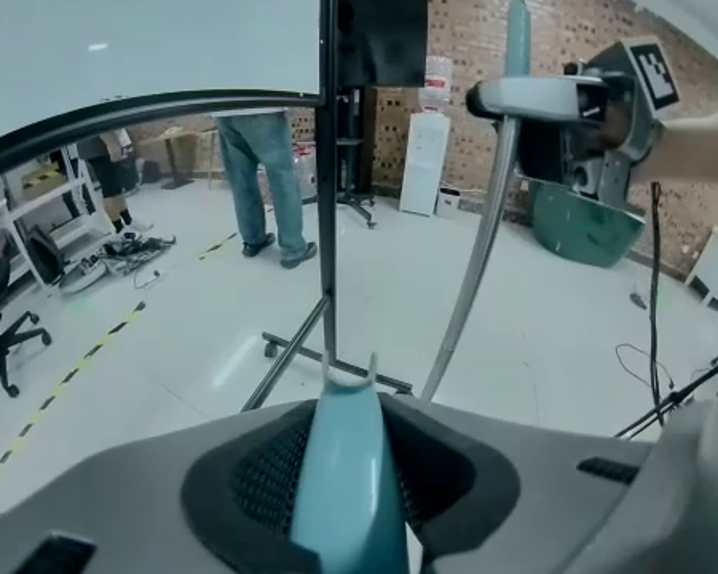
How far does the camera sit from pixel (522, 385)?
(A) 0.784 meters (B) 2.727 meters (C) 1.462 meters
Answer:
A
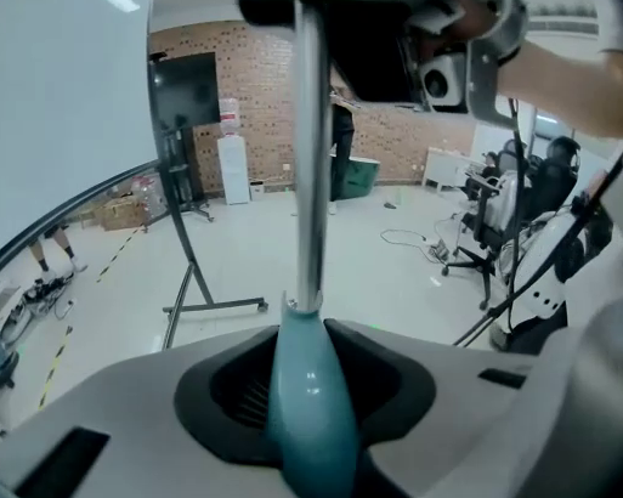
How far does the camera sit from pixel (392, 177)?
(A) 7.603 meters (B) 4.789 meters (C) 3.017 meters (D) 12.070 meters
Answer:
C
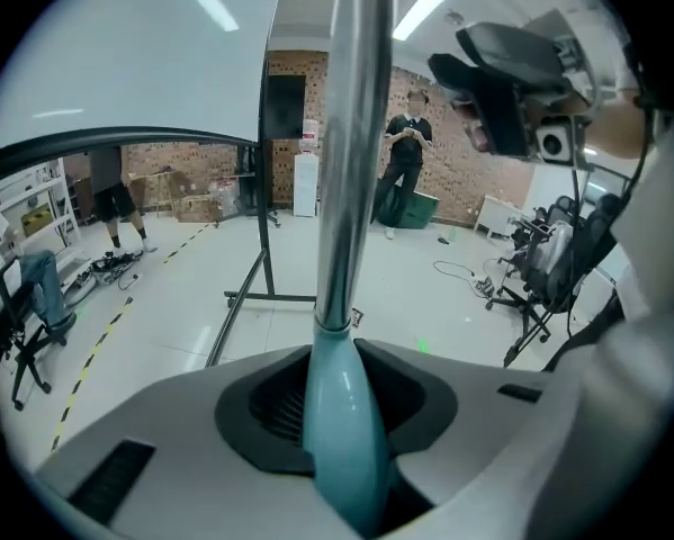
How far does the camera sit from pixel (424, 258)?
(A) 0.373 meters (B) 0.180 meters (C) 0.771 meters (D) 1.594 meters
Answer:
D
